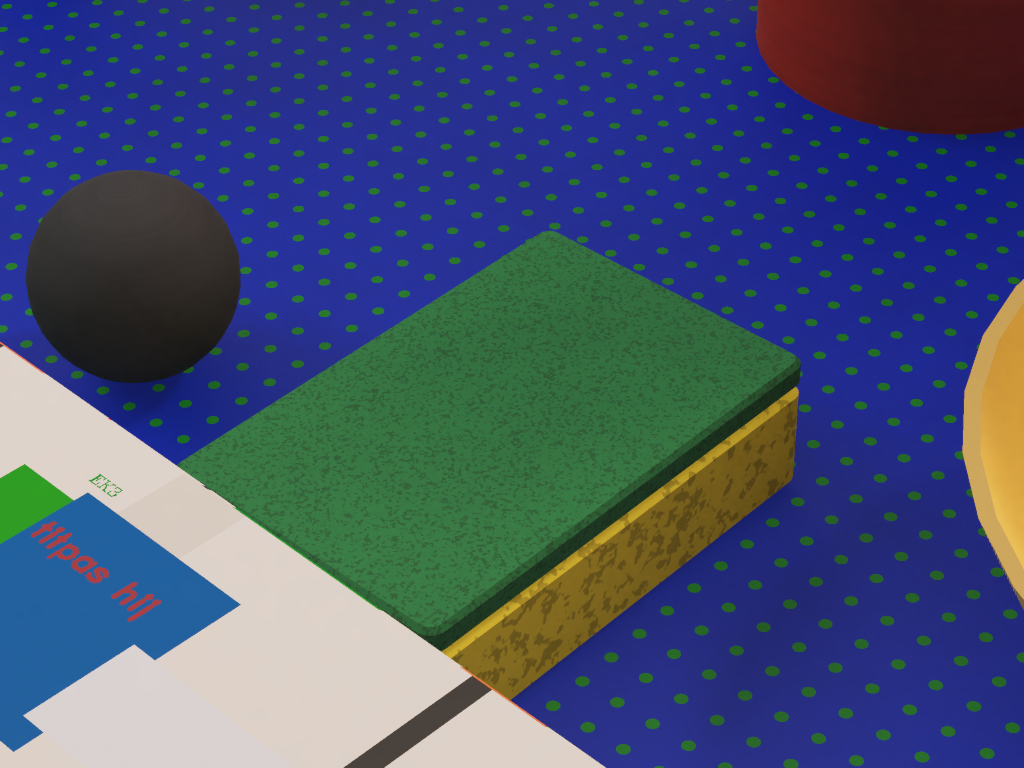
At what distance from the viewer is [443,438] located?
0.467m

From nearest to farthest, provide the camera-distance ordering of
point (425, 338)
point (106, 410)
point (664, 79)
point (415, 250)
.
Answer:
1. point (425, 338)
2. point (106, 410)
3. point (415, 250)
4. point (664, 79)

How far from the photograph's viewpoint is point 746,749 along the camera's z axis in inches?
17.62

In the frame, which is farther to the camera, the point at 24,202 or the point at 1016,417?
the point at 24,202

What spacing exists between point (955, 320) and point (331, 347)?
5.17 inches

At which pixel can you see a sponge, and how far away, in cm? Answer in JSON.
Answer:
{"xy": [520, 455], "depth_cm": 46.3}

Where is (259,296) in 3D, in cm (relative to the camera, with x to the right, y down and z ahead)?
(-5.4, -1.9, 55.4)

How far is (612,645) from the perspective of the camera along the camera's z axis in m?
0.468

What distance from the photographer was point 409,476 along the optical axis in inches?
18.07

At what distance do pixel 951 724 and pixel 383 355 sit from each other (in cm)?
12.5

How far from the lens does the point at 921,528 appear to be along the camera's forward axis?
19.38 inches

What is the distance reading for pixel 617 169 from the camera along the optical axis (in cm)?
59.0

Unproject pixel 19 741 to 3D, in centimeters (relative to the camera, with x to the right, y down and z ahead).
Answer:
(-6.0, 4.4, 31.6)

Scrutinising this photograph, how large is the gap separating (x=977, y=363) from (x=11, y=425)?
0.177 metres

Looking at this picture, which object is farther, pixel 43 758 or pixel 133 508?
pixel 133 508

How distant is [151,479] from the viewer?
1.164 ft

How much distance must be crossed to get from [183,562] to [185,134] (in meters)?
0.278

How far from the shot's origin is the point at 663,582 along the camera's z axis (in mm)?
481
